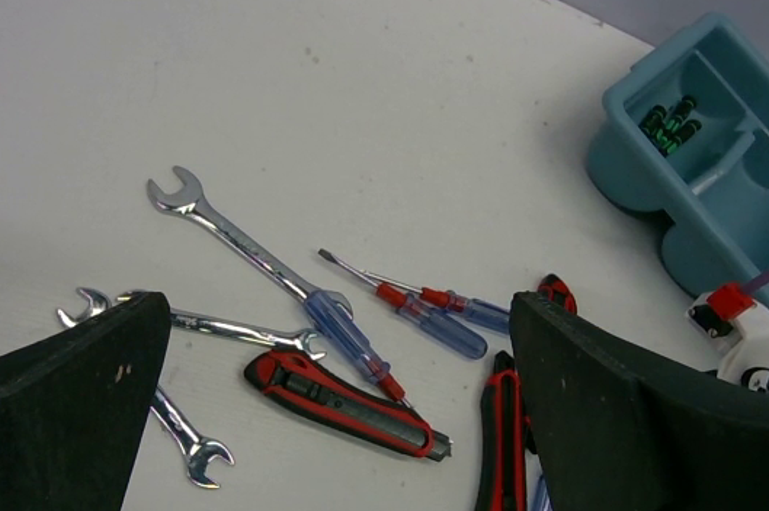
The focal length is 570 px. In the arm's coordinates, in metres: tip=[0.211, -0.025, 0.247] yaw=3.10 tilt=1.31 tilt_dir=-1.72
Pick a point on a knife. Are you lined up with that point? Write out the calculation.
Knife: pixel (351, 407)
Going straight down, the gripper lands at: (213, 414)
Gap right in the picture ~ 0.091 m
Gap up in the picture ~ 0.006 m
Picture right, in the arm's axes = (cos(yaw), sin(yaw)) = (cos(3.10), sin(3.10)) = (-0.999, 0.042)
Picture up, in the arm's axes = (-sin(yaw), cos(yaw)) = (-0.042, -0.999)
Move = gap right * picture right + gap up * picture up = 0.091 * (-0.999, 0.042) + 0.006 * (-0.042, -0.999) = (-0.091, -0.002) m
Goal = tip + move = (0.211, -0.025) + (-0.091, -0.002) = (0.120, -0.027) m
Distance to move = sqrt((-0.091)**2 + (-0.002)**2) = 0.091 m
Lined up (within 0.02 m)? 0.091 >= 0.02, so no
